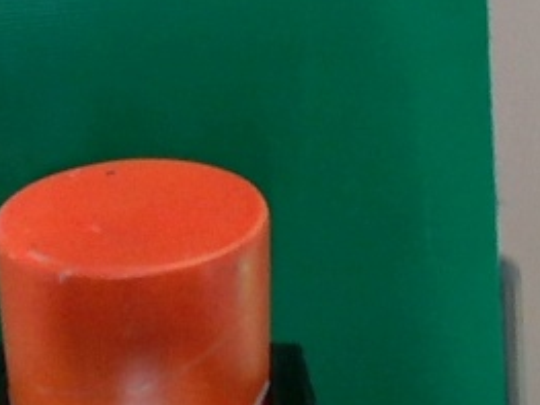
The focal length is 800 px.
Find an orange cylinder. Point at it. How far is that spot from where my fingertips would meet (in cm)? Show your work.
Where the fingertips would meet: pixel (147, 386), depth ≈ 16.4 cm
Orange cylinder: pixel (130, 262), depth ≈ 11.3 cm
Ahead = object depth − fingertip depth = 11.3 − 16.4 = -5.1 cm
Right of the fingertips ≈ 0.1 cm
Down from the fingertips ≈ -3.7 cm
Distance = √(ahead² + right² + down²) = √((-5.1)² + 0.1² + (-3.7)²) = 6.3 cm
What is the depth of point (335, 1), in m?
0.177
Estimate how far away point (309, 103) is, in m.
0.178
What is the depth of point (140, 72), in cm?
17.0
